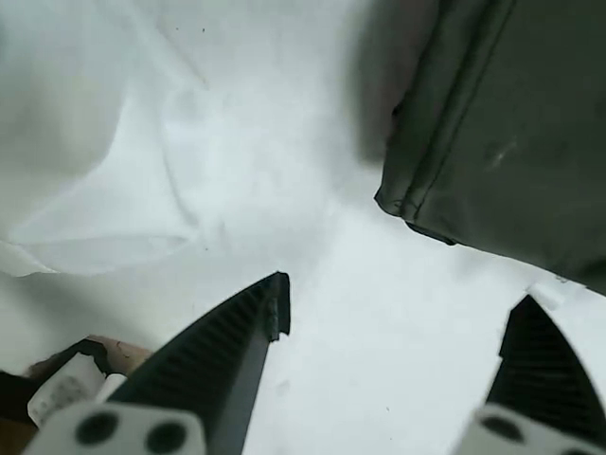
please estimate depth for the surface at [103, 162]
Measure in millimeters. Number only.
196

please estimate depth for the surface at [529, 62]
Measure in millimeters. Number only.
125

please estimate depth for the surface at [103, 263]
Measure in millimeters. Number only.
222

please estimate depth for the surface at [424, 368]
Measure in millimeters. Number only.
242

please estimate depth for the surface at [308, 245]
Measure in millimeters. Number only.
209

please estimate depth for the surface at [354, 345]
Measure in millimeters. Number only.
237

